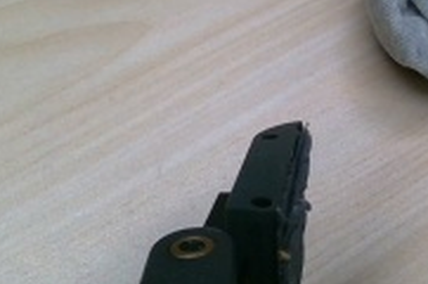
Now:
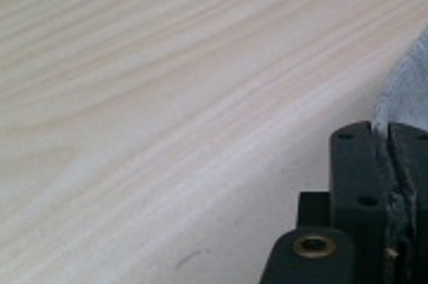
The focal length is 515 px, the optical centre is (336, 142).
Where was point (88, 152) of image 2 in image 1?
[162, 29]
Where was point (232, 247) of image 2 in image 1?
[320, 135]
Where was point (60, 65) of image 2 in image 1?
out of view
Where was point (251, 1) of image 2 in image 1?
out of view
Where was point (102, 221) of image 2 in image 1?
[178, 96]
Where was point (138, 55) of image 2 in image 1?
out of view
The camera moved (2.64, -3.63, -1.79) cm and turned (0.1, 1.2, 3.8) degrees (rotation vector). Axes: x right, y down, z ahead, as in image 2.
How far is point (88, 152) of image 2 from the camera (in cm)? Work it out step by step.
Same point in image 1: (162, 29)
Lens distortion: small
Corrected for the turn = (162, 29) rotated by (-0.1, -1.2, -3.8) degrees = (143, 41)
Parallax in y = 41 − 152 = -111 px
Pixels from centre = 41 − 142 = -101 px
Depth = (focal length × move down − pixels from centre × move ahead) ÷ parallax = (515 × (-3.63) − (-101) × (-1.79)) ÷ (-111) = (-1869.45 − 180.79) ÷ (-111) = -2050.24 ÷ (-111) = 18.5 cm
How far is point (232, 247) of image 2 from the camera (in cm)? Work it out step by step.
Same point in image 1: (320, 135)
Lens distortion: small
Corrected for the turn = (320, 135) rotated by (-0.1, -1.2, -3.8) degrees = (309, 137)
Parallax in y = 137 − 247 = -110 px
Pixels from centre = 137 − 142 = -5 px
Depth = (focal length × move down − pixels from centre × move ahead) ÷ parallax = (515 × (-3.63) − (-5) × (-1.79)) ÷ (-110) = (-1869.45 − 8.95) ÷ (-110) = -1878.4 ÷ (-110) = 17.1 cm
